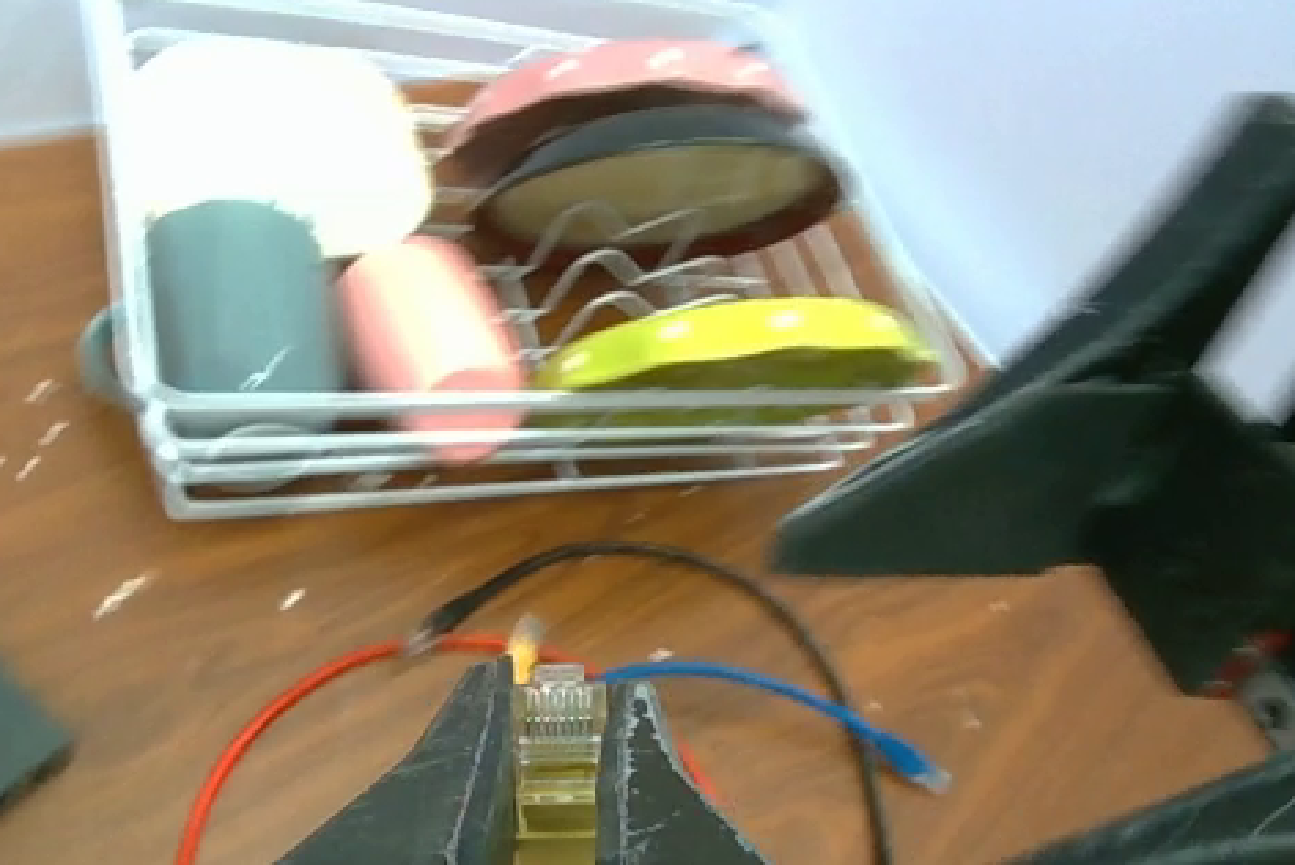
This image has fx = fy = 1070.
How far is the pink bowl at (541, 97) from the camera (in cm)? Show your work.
Actual span ≈ 16.9 cm
Opposite edges: (448, 135), (770, 65)
Apparent span = sqrt((770 - 448)^2 + (135 - 65)^2) = 330 px
Distance = focal length * actual span / apparent span = 1070 * 16.9 / 330 = 54.8 cm
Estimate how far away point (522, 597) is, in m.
0.534
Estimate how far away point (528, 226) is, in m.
0.582
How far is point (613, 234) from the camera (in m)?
0.601
